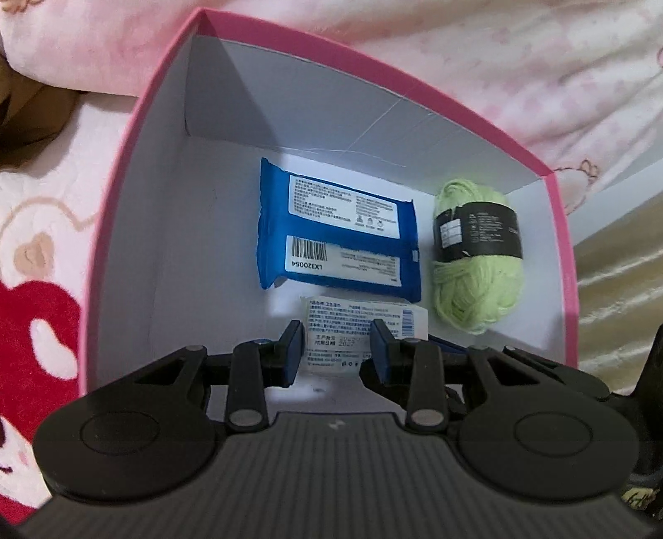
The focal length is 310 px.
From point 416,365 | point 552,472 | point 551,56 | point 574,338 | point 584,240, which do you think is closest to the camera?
point 552,472

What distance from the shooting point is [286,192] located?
0.188m

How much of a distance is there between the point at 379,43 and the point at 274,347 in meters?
0.164

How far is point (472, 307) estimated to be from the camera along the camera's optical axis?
0.214 m

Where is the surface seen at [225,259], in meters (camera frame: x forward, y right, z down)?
(0.182, -0.070, -0.005)

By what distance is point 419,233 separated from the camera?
0.802ft

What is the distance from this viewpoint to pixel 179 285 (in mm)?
167

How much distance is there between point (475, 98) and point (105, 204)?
0.214 m

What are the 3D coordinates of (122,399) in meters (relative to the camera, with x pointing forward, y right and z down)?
(0.059, -0.055, 0.033)

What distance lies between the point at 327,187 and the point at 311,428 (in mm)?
168

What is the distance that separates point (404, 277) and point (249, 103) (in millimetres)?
159

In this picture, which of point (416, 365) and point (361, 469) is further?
point (416, 365)

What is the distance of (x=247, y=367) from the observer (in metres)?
0.083

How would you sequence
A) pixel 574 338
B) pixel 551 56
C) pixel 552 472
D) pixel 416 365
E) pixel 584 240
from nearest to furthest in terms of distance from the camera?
pixel 552 472
pixel 416 365
pixel 551 56
pixel 574 338
pixel 584 240

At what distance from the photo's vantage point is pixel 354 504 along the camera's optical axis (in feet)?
0.133

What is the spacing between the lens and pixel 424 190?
0.251 meters

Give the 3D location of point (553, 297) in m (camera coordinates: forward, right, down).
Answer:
(0.209, 0.176, 0.025)

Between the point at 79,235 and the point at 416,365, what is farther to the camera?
the point at 79,235

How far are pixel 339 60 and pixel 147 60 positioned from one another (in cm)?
12.4

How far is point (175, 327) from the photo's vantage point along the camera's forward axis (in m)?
0.158

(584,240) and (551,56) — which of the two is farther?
(584,240)

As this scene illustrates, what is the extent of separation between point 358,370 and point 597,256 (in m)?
0.710

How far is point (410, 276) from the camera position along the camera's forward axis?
8.84 inches
